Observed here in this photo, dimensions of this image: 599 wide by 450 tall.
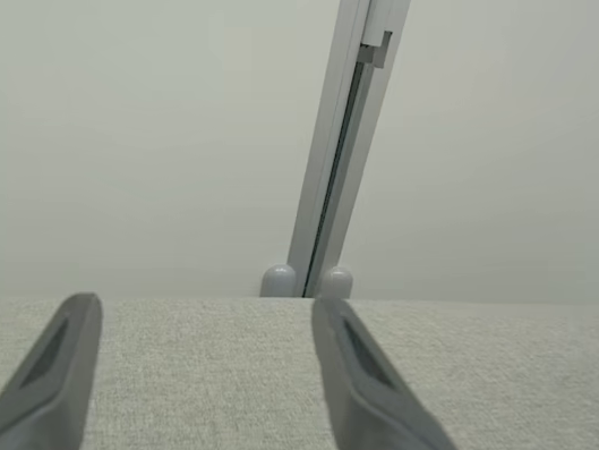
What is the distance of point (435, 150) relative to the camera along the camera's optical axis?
63.7 centimetres

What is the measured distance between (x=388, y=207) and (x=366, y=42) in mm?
182

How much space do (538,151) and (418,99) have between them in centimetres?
16.6

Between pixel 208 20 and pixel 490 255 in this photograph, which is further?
pixel 490 255

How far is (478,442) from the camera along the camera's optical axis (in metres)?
0.236

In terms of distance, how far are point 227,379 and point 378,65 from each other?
0.421 m

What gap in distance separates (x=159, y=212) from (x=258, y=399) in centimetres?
37.8

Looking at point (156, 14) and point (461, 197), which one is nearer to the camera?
point (156, 14)

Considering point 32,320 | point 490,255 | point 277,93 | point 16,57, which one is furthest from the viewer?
point 490,255

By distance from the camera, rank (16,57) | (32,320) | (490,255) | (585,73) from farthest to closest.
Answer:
(490,255)
(585,73)
(16,57)
(32,320)

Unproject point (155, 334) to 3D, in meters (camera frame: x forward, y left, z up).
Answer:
(0.278, 0.074, -0.057)

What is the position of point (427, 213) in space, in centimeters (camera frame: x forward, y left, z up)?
(66.9, -14.6, 1.1)

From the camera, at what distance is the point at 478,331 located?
1.124 ft

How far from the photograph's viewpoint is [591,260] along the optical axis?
0.761 m

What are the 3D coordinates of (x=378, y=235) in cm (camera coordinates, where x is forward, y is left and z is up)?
(66.5, -9.1, -1.4)

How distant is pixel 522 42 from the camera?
2.002ft

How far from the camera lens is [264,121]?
57.3 cm

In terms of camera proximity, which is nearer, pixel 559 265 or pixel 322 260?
pixel 322 260

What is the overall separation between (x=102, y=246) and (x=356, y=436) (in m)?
0.544

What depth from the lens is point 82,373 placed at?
0.083 metres

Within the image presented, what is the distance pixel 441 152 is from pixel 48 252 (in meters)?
0.440

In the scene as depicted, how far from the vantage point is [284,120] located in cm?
57.9

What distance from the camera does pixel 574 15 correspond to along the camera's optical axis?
0.612m
